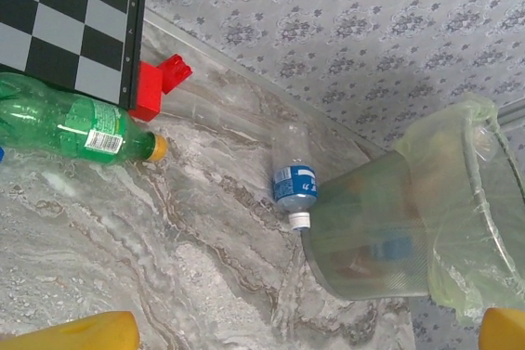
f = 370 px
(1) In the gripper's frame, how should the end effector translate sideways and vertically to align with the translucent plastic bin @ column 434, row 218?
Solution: 0.149 m to the right / 0.137 m down
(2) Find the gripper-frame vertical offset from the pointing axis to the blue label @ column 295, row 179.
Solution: 0.138 m down
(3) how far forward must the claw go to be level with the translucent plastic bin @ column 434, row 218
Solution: around 0.303 m
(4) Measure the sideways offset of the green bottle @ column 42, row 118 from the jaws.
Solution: 0.224 m to the left
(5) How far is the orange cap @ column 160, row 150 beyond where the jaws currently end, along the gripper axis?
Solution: around 0.315 m
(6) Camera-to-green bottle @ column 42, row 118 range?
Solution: around 0.305 m
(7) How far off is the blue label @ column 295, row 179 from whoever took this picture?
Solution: around 0.529 m
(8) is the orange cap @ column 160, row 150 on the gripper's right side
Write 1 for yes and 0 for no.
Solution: 0
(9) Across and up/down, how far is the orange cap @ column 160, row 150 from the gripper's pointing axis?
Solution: 0.163 m to the left / 0.060 m down
